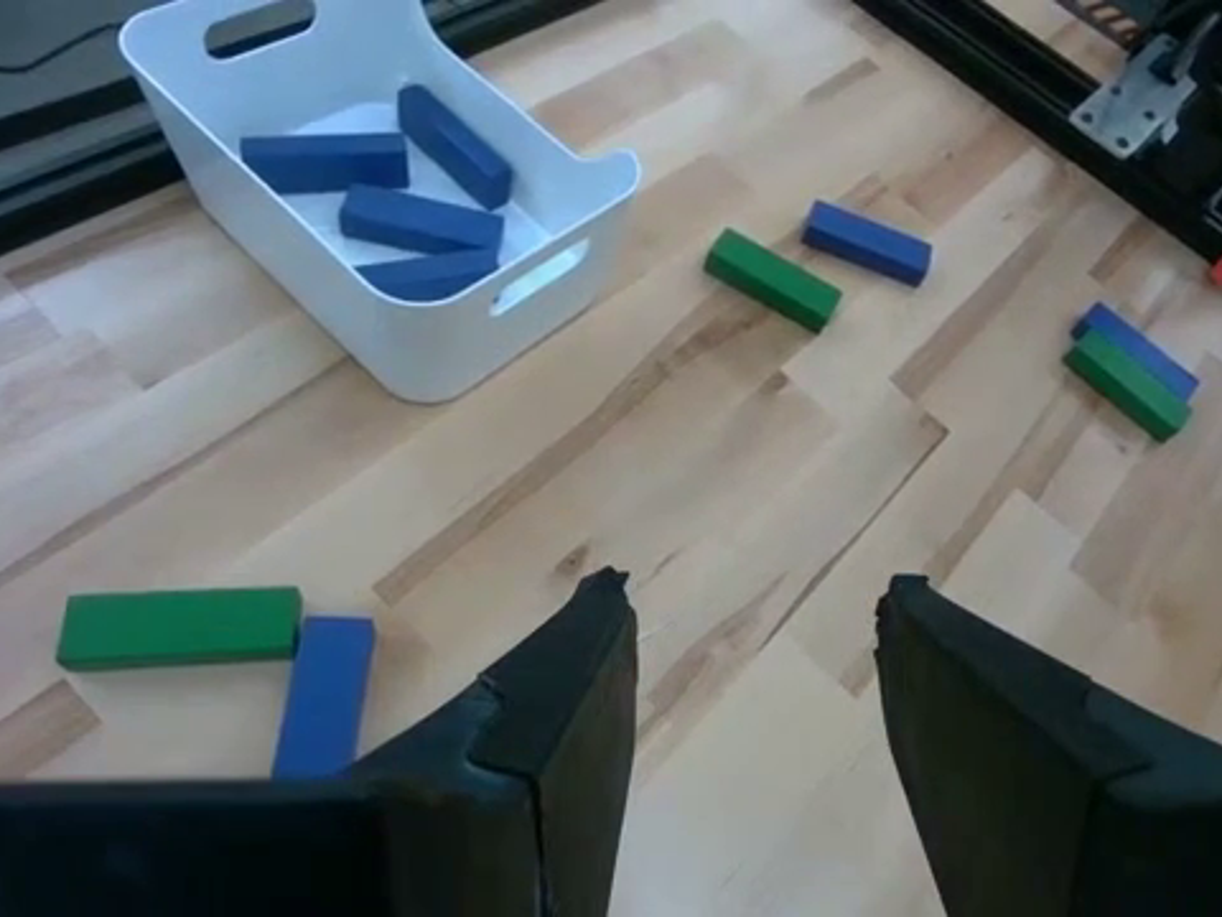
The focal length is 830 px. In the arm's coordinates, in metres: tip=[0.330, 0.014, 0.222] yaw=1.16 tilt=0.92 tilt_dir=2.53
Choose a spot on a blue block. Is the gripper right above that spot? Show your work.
Blue block: pixel (322, 694)
Going straight down, the gripper lands at: (550, 835)
Offset right in the image ~ -0.087 m
Offset up in the image ~ 0.041 m
Image right, in the arm's axes = (cos(yaw), sin(yaw)) = (cos(1.16), sin(1.16)) = (0.399, 0.917)
Image up, in the arm's axes = (-sin(yaw), cos(yaw)) = (-0.917, 0.399)
Move = offset right * image right + offset up * image up = -0.087 * (0.399, 0.917) + 0.041 * (-0.917, 0.399) = (-0.072, -0.063) m
New position = tip + move = (0.330, 0.014) + (-0.072, -0.063) = (0.258, -0.049) m
Length of the move = sqrt((-0.072)**2 + (-0.063)**2) = 0.096 m
Lined up (within 0.02 m)? 0.096 >= 0.02, so no
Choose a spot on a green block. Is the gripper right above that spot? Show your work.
Green block: pixel (179, 627)
Going straight down, the gripper lands at: (550, 835)
Offset right in the image ~ -0.139 m
Offset up in the image ~ 0.061 m
Image right, in the arm's axes = (cos(yaw), sin(yaw)) = (cos(1.16), sin(1.16)) = (0.399, 0.917)
Image up, in the arm's axes = (-sin(yaw), cos(yaw)) = (-0.917, 0.399)
Move = offset right * image right + offset up * image up = -0.139 * (0.399, 0.917) + 0.061 * (-0.917, 0.399) = (-0.111, -0.103) m
New position = tip + move = (0.330, 0.014) + (-0.111, -0.103) = (0.219, -0.089) m
Length of the move = sqrt((-0.111)**2 + (-0.103)**2) = 0.151 m
Lined up (within 0.02 m)? 0.151 >= 0.02, so no
